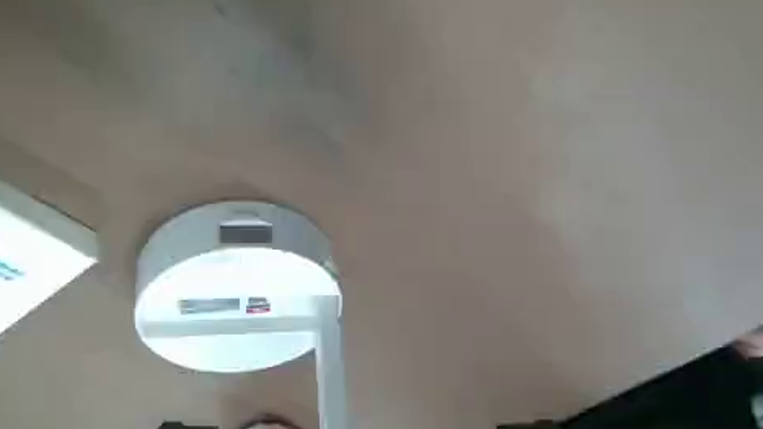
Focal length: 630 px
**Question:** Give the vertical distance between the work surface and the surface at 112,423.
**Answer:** 0.0 cm

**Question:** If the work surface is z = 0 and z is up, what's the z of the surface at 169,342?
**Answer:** 3.6 cm

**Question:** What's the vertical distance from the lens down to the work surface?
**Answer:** 26.7 cm

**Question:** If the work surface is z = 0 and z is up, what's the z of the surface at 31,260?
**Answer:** 1.7 cm

